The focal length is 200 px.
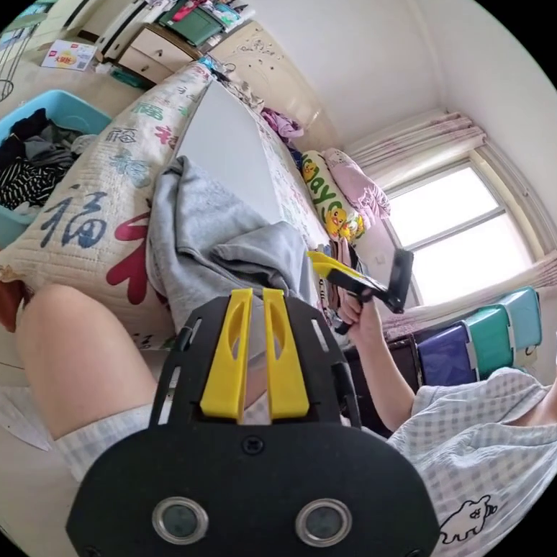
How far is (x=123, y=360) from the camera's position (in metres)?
0.135

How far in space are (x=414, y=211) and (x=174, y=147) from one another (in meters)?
2.476

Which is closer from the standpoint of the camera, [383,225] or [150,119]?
[150,119]

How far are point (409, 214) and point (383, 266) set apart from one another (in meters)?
0.818

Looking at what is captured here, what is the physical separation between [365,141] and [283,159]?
158.9 cm

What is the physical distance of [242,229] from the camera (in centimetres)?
43.3

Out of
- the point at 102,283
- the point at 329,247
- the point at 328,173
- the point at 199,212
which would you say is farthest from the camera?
the point at 328,173

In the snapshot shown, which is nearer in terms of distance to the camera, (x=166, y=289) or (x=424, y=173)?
(x=166, y=289)

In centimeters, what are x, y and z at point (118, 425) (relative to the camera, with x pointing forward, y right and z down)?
(9.3, -11.7, 11.0)

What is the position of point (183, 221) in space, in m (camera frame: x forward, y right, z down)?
(0.276, -0.141, -0.088)

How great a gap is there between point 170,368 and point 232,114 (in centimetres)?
125.1

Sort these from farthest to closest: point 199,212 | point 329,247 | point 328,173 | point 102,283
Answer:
point 328,173
point 329,247
point 199,212
point 102,283

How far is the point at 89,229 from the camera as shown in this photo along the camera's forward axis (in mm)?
175

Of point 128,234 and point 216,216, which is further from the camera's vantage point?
point 216,216

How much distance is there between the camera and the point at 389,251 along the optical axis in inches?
72.76

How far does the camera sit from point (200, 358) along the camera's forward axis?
0.240 ft

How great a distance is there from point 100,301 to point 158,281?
3.44 inches

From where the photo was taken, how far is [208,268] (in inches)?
10.46

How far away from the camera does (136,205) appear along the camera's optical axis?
248mm

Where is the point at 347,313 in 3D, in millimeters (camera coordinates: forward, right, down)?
(384, 137, 68)

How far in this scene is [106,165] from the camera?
21.9 cm

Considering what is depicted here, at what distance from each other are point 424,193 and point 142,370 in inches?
111.62

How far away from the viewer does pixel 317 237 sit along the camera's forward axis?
4.164 ft
